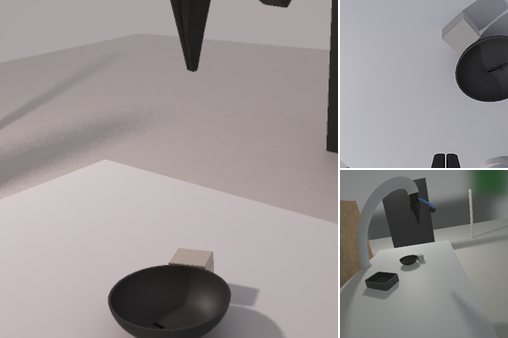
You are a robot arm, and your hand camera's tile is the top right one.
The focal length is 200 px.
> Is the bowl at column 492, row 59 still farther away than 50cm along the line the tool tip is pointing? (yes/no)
No
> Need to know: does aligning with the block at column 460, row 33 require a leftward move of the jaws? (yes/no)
No
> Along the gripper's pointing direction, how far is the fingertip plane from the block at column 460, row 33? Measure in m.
Close to 0.230m.
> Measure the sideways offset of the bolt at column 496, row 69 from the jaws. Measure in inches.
Around 4.0in right.
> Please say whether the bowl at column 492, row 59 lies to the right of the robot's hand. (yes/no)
Yes
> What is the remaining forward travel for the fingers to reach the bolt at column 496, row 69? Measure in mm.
I'd say 263mm.
